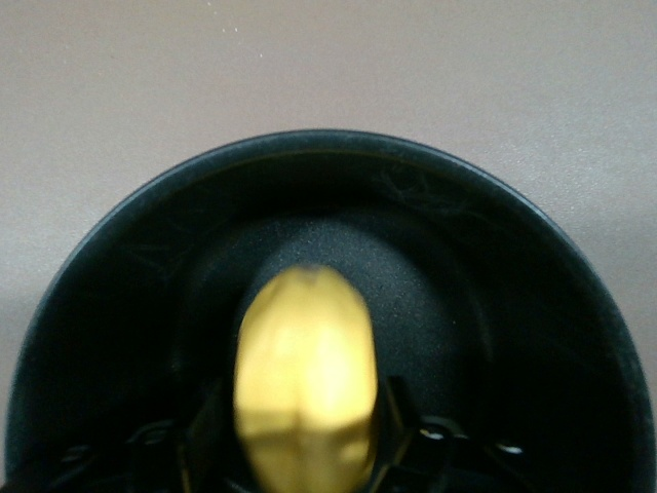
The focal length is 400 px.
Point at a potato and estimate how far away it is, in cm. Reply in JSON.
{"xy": [303, 359], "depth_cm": 12.7}
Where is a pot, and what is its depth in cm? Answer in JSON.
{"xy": [472, 258], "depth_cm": 16.7}
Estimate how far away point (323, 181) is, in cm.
14.0
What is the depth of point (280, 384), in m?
0.127
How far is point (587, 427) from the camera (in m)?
0.118
